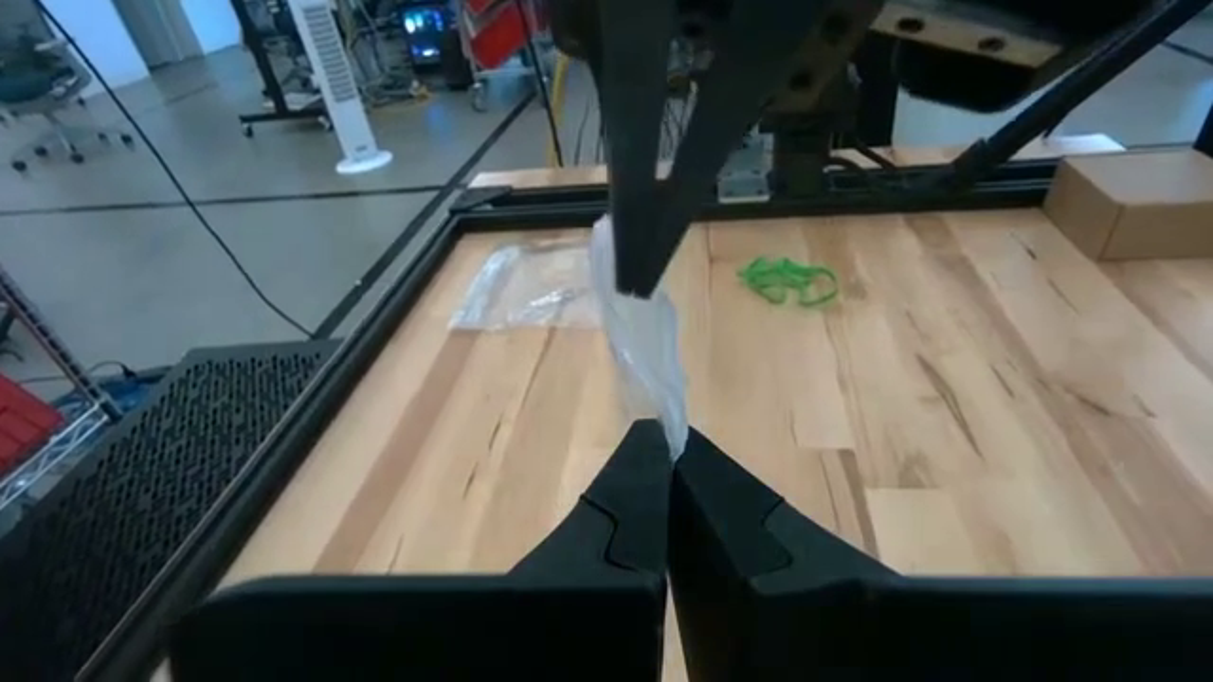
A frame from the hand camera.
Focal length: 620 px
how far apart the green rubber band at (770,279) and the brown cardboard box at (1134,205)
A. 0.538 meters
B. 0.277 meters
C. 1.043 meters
B.
